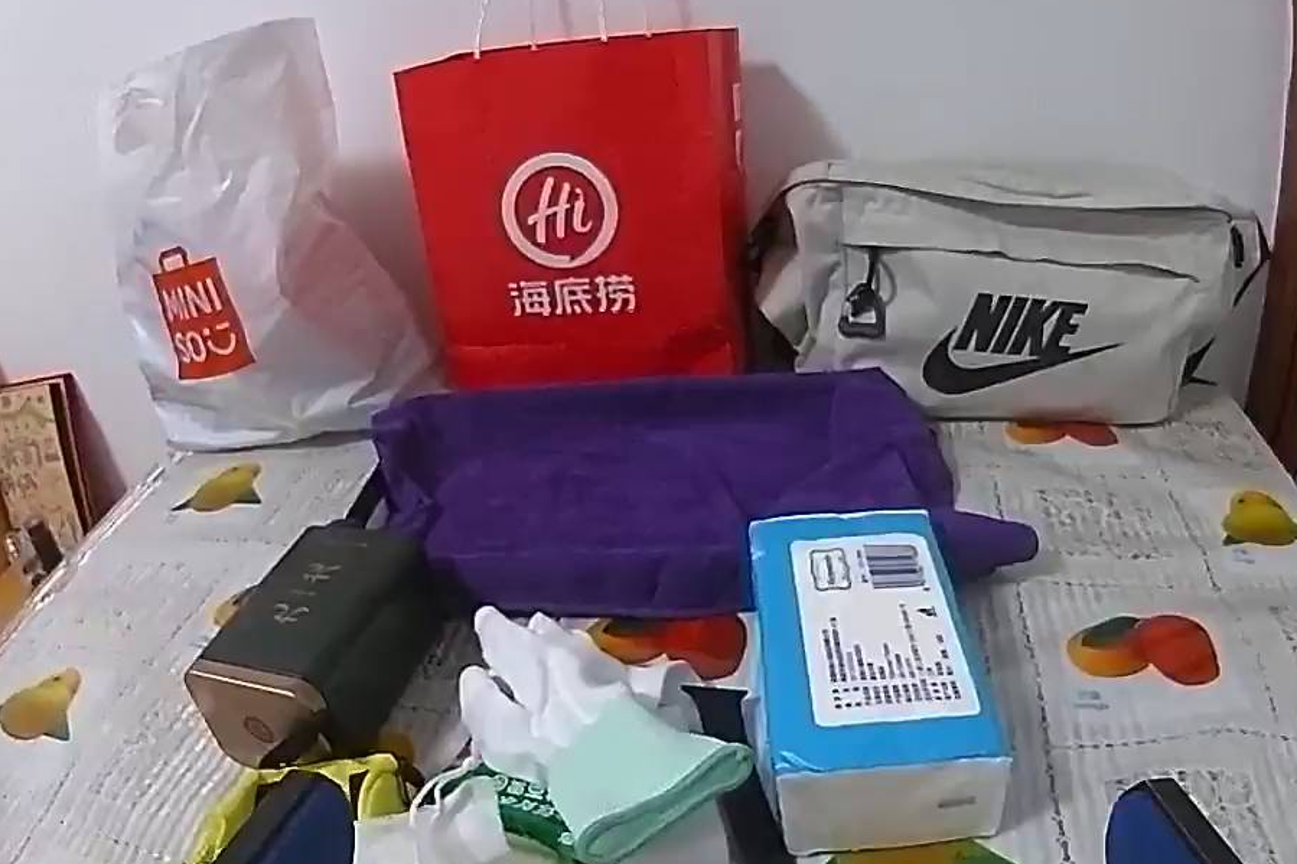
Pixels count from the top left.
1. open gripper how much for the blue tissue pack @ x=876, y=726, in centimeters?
9.1 cm
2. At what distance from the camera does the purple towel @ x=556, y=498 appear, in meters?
0.559 m
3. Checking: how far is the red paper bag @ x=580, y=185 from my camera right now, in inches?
22.6 in
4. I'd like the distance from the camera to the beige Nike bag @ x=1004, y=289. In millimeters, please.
573 mm
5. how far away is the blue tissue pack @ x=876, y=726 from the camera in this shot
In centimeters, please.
32.0 cm
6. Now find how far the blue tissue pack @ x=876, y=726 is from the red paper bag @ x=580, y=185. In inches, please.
16.9 in
